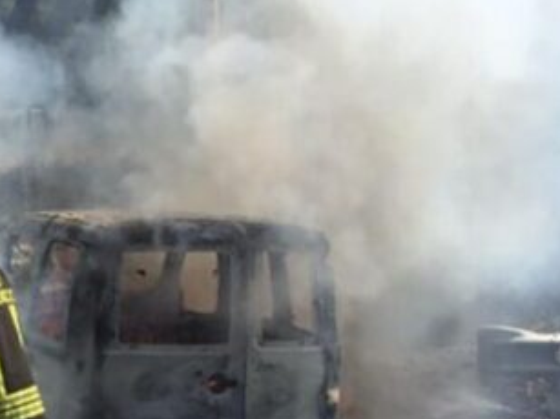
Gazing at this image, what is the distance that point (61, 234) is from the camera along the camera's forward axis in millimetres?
5663

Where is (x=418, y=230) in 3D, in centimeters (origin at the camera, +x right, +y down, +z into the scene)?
(101, 15, 854)

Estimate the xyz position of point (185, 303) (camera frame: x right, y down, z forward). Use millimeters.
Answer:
(-481, 479, 6033)

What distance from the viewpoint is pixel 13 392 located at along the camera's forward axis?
466 cm

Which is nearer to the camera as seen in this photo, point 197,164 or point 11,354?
point 11,354

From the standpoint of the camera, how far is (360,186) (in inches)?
330

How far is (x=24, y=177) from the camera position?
30.4 feet

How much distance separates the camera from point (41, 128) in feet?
30.5

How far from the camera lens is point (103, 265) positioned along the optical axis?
5.33 meters

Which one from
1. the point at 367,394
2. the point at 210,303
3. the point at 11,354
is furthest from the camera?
the point at 367,394

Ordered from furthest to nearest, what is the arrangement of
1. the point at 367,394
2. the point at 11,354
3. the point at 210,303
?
the point at 367,394, the point at 210,303, the point at 11,354

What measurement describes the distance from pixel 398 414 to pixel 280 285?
2.23 metres

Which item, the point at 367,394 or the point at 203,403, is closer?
the point at 203,403

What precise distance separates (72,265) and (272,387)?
109 cm

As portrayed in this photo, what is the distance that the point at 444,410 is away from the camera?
25.9 feet

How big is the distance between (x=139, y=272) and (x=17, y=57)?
4102mm

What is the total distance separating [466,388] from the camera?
8.32 metres

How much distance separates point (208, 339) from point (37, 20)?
496 cm

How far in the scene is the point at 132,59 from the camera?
9.15 meters

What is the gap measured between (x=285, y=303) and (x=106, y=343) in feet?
3.72

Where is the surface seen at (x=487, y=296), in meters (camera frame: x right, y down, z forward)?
(1.64, 0.68, 9.25)

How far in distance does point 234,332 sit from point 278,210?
2.61m

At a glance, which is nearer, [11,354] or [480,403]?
[11,354]
